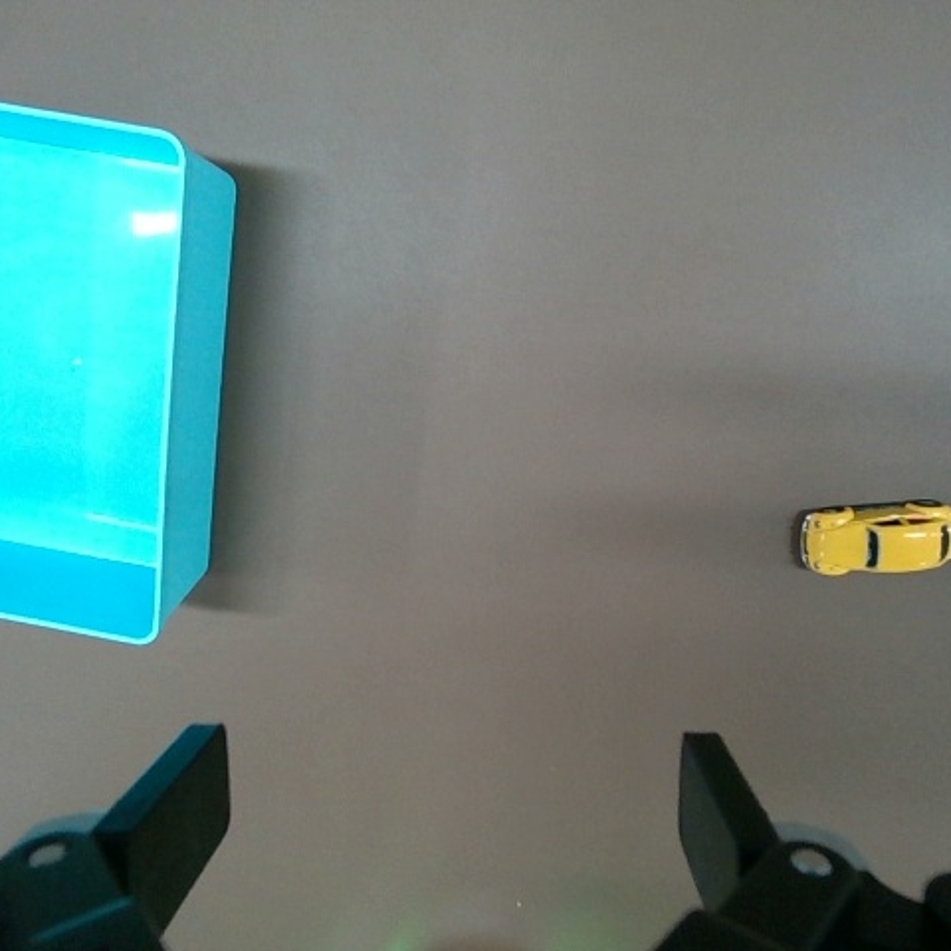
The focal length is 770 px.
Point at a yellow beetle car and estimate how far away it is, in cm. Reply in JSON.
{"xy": [882, 535], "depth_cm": 53.1}
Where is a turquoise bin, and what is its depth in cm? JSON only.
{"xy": [46, 248], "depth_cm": 54.9}
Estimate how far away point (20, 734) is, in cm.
64.7
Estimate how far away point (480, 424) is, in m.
0.56
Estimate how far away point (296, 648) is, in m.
0.61
